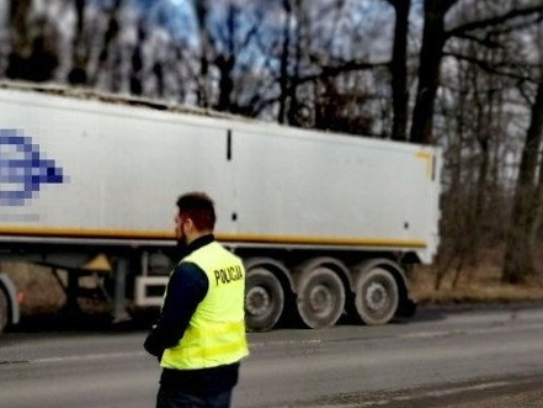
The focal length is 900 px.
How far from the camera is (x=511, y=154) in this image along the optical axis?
1113 inches

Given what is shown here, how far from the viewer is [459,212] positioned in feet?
78.8

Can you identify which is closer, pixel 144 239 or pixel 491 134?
pixel 144 239

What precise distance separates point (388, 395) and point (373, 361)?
2.23 meters

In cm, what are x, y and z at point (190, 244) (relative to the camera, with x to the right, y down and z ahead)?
(-38, 19, 412)

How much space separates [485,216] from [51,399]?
1841cm

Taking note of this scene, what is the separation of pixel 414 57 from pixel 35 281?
13.2 metres

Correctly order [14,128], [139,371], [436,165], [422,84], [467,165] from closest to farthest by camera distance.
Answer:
[139,371] → [14,128] → [436,165] → [422,84] → [467,165]

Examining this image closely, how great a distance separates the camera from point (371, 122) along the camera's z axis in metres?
23.3

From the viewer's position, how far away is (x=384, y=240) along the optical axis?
16.0m

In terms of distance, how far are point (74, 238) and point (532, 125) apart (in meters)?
18.6

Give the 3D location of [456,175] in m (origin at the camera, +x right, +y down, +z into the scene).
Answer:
(5.10, -0.76, 25.10)

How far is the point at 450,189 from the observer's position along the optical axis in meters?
24.6

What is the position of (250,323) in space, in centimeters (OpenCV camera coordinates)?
(-33, 187, 1393)

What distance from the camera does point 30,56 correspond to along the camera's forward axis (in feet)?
66.3

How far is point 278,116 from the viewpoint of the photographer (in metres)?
22.6

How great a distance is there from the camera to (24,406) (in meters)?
7.66

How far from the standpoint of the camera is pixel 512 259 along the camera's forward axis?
85.3 feet

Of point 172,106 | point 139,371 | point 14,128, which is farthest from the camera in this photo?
point 172,106

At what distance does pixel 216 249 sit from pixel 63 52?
58.2 ft

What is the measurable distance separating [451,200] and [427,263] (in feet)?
24.6

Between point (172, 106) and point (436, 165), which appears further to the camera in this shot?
point (436, 165)
